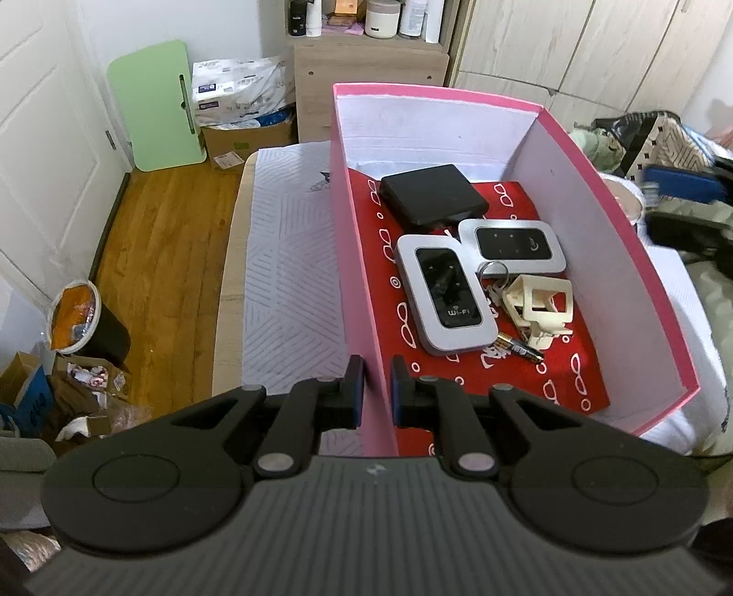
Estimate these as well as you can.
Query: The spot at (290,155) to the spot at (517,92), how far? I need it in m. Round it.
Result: The actual distance between the spot at (290,155) and the spot at (517,92) is close to 0.93 m.
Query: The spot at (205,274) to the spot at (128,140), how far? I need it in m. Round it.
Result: The actual distance between the spot at (205,274) and the spot at (128,140) is close to 0.84 m.
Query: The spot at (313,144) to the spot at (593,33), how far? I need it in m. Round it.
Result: The actual distance between the spot at (313,144) and the spot at (593,33) is close to 1.04 m.
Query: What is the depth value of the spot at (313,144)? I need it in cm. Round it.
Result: Measured from the camera, the spot at (313,144) is 37 cm away.
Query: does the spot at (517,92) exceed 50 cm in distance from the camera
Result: Yes
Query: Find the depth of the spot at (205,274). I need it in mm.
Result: From where the picture was taken, the spot at (205,274) is about 1068 mm away.
